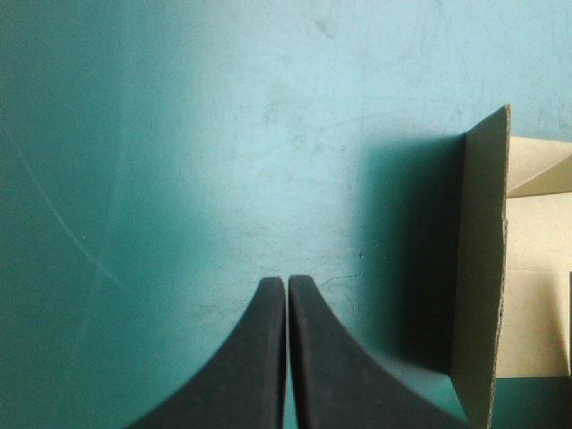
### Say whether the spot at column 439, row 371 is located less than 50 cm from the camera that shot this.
Yes.

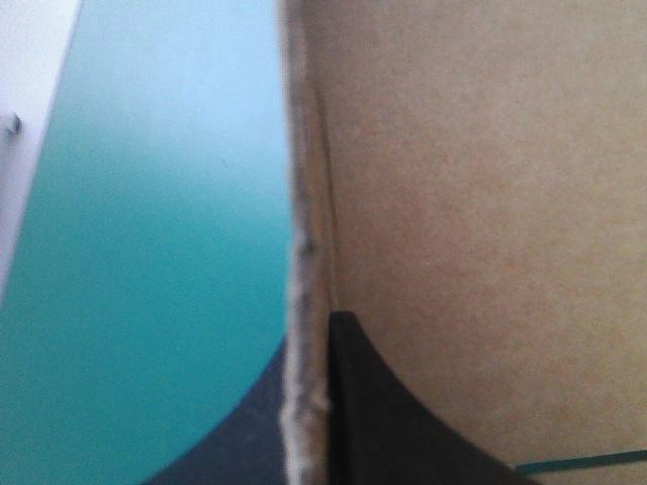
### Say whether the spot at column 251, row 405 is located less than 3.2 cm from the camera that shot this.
No.

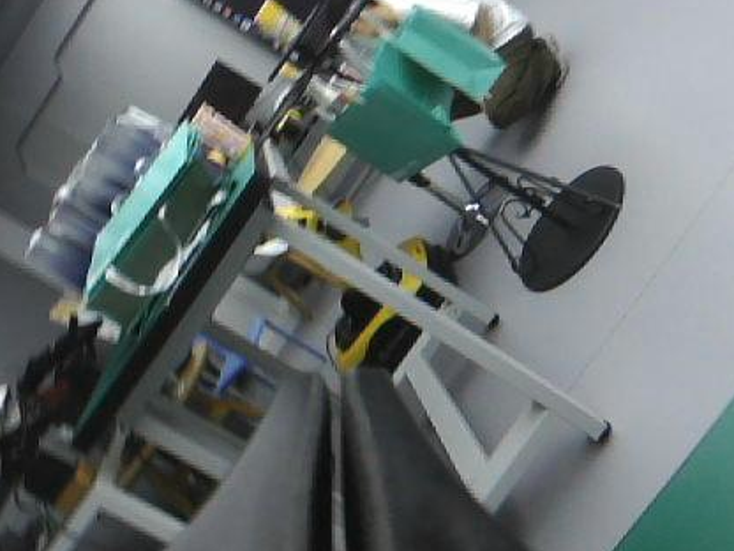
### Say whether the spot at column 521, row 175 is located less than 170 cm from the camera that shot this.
No.

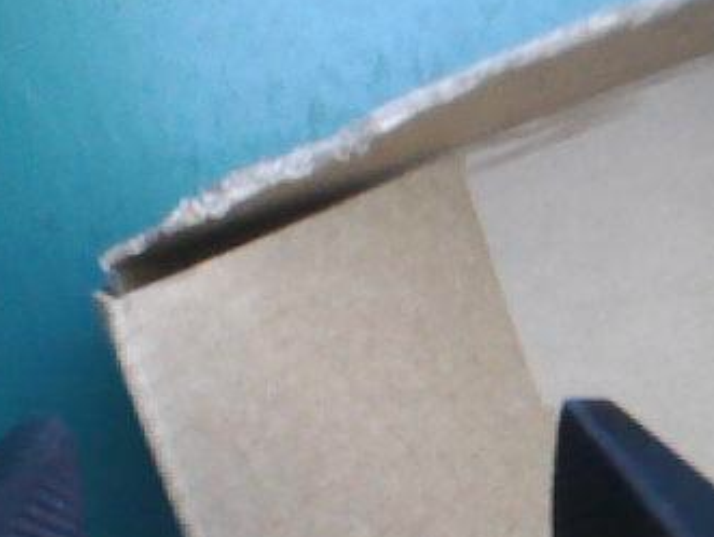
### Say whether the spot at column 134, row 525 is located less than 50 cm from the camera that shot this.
Yes.

